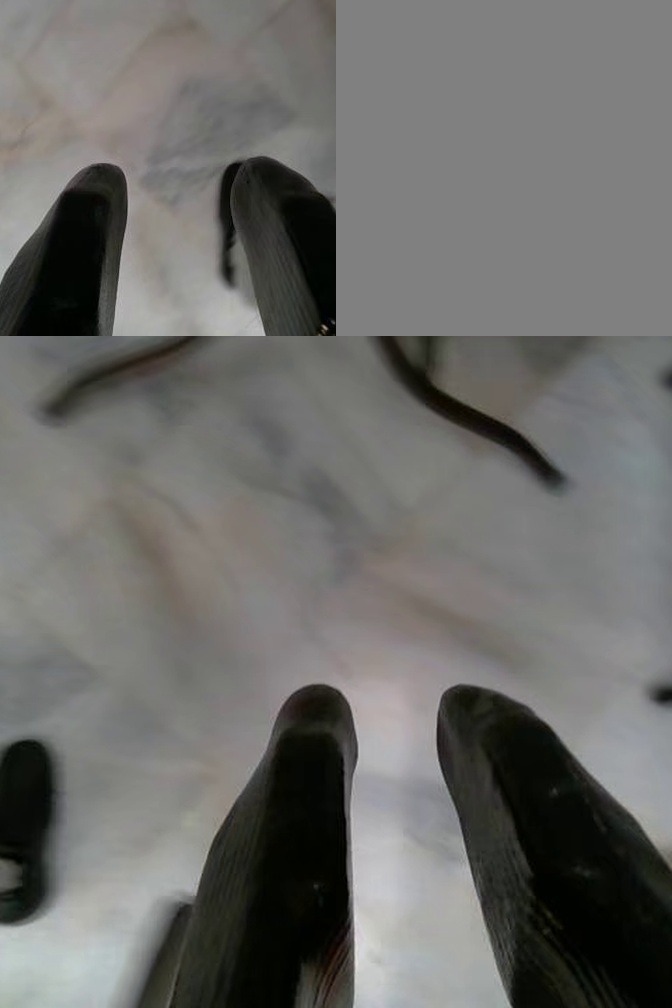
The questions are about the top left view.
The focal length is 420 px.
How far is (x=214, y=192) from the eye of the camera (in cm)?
65.3

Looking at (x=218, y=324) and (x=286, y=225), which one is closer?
(x=286, y=225)

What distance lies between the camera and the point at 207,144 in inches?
25.64

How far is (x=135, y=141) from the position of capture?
65.7 cm

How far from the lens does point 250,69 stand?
64.4cm

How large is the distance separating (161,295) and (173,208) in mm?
139

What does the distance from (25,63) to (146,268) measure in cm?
38.6

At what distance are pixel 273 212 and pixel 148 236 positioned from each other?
596 mm

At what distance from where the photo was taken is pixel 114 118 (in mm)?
658

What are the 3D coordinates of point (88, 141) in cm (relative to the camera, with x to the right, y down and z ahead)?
(-12.8, -4.2, 66.1)

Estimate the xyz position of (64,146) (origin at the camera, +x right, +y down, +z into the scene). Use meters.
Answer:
(-0.167, -0.036, 0.663)

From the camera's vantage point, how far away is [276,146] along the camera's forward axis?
64.7 cm

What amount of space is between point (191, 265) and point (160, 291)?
64 mm

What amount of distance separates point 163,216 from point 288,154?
21.7 cm

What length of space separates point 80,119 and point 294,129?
338 millimetres

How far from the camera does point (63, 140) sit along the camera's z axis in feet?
2.176

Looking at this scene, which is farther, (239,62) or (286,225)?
(239,62)

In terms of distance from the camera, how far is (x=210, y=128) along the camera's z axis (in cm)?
65.0

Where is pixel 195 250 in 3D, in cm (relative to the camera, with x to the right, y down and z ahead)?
(4.2, 12.7, 65.7)

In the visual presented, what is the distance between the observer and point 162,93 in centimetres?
65.2

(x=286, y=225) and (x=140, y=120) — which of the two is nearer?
(x=286, y=225)
